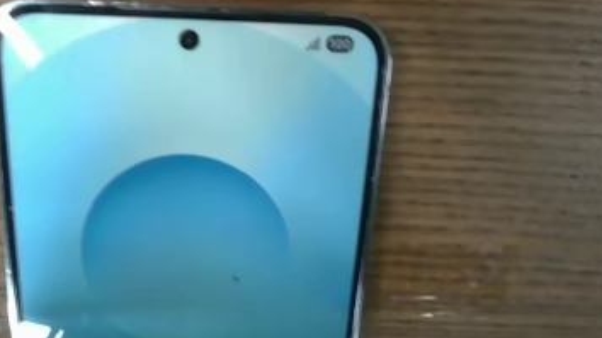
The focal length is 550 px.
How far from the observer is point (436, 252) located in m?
0.12

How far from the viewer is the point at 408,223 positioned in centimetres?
11.8

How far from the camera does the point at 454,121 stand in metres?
0.11

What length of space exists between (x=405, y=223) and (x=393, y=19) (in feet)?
0.14

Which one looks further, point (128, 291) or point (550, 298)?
point (550, 298)

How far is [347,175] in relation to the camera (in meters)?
0.10

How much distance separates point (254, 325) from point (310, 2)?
6.4 cm

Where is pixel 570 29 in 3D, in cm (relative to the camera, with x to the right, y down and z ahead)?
(5.2, -2.7, 11.2)

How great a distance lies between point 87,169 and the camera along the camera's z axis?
0.323 feet

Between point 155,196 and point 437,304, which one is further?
point 437,304

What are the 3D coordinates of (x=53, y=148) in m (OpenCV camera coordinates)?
(-0.045, -0.004, 0.097)

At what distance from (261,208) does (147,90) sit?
3.0cm

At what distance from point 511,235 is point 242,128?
0.06 metres

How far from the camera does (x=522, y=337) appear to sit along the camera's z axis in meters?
0.13

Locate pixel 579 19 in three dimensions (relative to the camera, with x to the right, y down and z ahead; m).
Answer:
(0.053, -0.029, 0.112)

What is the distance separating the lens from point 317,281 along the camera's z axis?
0.11 metres

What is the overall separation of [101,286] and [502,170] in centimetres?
8.5

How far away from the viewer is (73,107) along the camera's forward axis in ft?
0.31

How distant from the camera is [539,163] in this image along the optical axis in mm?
119

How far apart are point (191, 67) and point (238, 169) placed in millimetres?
20
